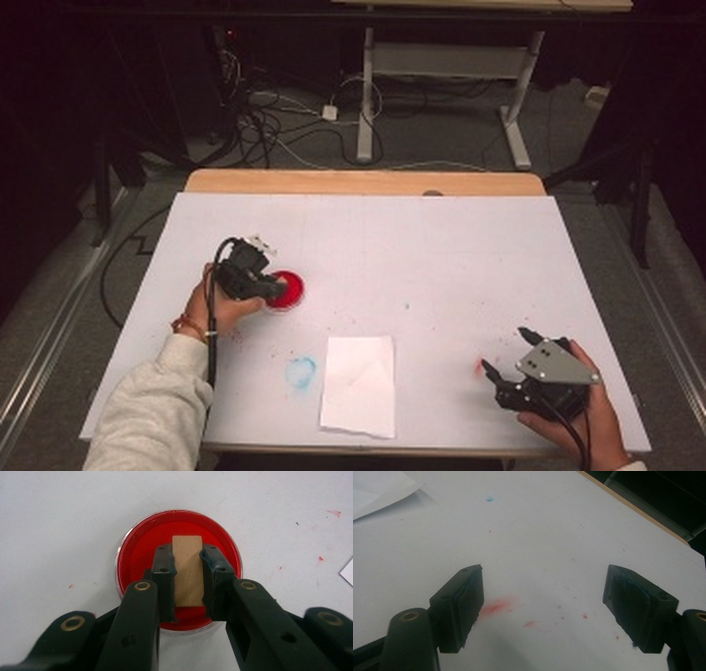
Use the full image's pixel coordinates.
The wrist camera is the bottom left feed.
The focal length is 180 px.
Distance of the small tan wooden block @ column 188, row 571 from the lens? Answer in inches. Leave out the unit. 3.8
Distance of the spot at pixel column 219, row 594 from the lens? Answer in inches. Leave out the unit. 3.2
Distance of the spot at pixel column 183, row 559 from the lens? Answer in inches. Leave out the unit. 3.8
